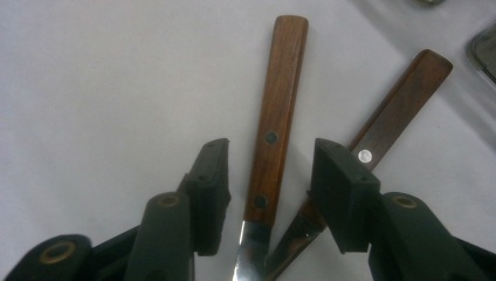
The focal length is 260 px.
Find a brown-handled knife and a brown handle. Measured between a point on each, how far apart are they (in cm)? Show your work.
Brown-handled knife: pixel (426, 73), depth ~ 11.5 cm
Brown handle: pixel (291, 26), depth ~ 12.1 cm
Difference across the image ~ 6.5 cm
Depth difference = 12.1 - 11.5 = 0.6 cm
Straight-line distance = sqrt(difference across the image**2 + depth difference**2) = sqrt(6.5**2 + 0.6**2) = 6.5 cm
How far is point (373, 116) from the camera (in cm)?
11.7
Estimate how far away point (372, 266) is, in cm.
6.8
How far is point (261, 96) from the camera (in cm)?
12.7
